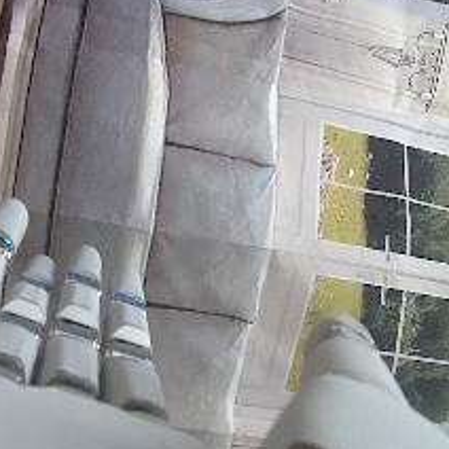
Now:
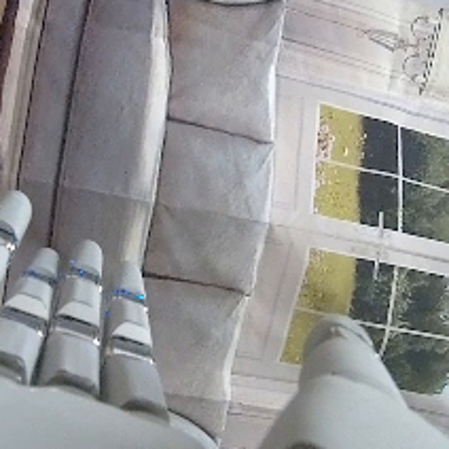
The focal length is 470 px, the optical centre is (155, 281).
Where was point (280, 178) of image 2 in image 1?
[283, 203]
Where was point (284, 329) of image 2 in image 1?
[289, 358]
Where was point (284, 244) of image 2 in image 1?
[288, 271]
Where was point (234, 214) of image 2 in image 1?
[235, 241]
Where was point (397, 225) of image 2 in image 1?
[405, 248]
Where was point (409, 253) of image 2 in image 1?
[418, 277]
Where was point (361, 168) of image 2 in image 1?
[366, 189]
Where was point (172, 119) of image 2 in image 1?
[170, 144]
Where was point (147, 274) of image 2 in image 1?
[146, 303]
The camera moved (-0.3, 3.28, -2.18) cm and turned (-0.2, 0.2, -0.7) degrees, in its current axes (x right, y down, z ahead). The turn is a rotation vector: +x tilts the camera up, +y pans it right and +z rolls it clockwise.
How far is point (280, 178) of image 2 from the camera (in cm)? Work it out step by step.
In image 1: (283, 203)
Lens distortion: small, but non-square pixels can throw off triangulation
Depth ≈ 62.2 cm
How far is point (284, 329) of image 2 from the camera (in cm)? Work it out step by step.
In image 1: (289, 358)
Lens distortion: small, but non-square pixels can throw off triangulation
Depth ≈ 64.9 cm
